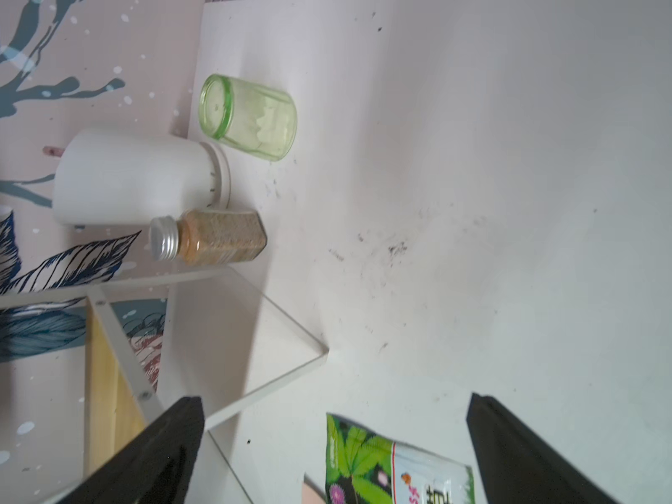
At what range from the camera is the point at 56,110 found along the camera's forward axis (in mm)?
405

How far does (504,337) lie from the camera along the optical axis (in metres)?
0.194

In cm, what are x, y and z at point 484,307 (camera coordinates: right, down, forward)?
(10.5, 3.7, 20.1)

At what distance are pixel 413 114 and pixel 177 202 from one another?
0.970ft

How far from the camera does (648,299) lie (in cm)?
15.0

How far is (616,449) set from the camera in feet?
0.529

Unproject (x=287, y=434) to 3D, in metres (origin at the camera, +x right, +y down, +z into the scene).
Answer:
(-0.059, 0.209, 0.348)

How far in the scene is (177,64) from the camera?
47.3 cm

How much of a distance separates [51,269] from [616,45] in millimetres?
722

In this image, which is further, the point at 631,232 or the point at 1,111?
the point at 1,111

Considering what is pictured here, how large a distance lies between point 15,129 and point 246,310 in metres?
0.396

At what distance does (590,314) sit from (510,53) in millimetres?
159

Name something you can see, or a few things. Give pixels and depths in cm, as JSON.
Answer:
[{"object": "green jar", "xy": [247, 116], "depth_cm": 27.3}, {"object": "bottle", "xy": [217, 237], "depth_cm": 30.3}]

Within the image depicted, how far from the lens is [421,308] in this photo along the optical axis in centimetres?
23.1

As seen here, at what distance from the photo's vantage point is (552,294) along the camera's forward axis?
0.176 m

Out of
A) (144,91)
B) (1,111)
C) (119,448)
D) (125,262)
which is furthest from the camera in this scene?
(125,262)

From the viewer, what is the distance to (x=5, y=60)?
1.171 ft

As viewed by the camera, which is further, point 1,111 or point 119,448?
point 1,111
